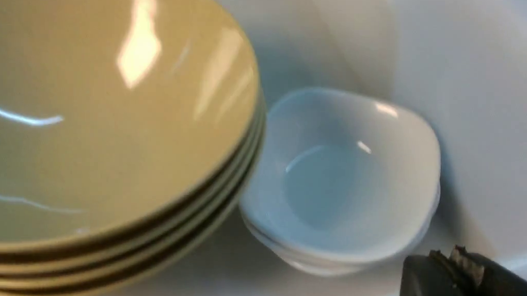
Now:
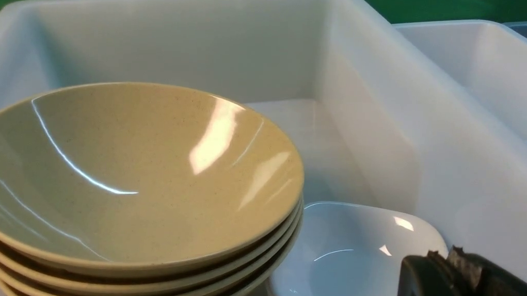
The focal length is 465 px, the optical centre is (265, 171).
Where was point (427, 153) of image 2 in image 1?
[408, 14]
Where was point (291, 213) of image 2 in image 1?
[250, 129]
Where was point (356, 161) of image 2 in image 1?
[327, 24]
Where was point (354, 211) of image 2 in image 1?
[328, 96]
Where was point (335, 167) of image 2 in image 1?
[304, 36]
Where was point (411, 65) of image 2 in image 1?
out of view
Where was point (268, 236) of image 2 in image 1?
[226, 163]
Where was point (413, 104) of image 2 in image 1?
out of view
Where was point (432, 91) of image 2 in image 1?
out of view
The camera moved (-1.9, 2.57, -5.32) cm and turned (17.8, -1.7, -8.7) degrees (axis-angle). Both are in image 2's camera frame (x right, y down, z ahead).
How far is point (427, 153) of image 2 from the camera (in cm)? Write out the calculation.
In image 1: (408, 14)
Lens distortion: small
Corrected for the turn = (408, 14) rotated by (-17.8, 1.7, 8.7) degrees = (427, 186)
Parallax in y = 186 - 153 = 33 px
Pixels from centre = 186 - 171 = 15 px
Depth = (focal length × move down - pixels from centre × move ahead) / parallax = (465 × 2.57 - 15 × (-5.32)) / 33 = (1195.05 - (-79.8)) / 33 = 1274.85 / 33 = 38.6 cm
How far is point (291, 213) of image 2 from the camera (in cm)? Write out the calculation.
In image 1: (250, 129)
Lens distortion: small
Corrected for the turn = (250, 129) rotated by (-17.8, 1.7, 8.7) degrees = (259, 274)
Parallax in y = 274 - 213 = 61 px
Pixels from centre = 274 - 171 = 103 px
Depth = (focal length × move down - pixels from centre × move ahead) / parallax = (465 × 2.57 - 103 × (-5.32)) / 61 = (1195.05 - (-547.96)) / 61 = 1743.01 / 61 = 28.6 cm
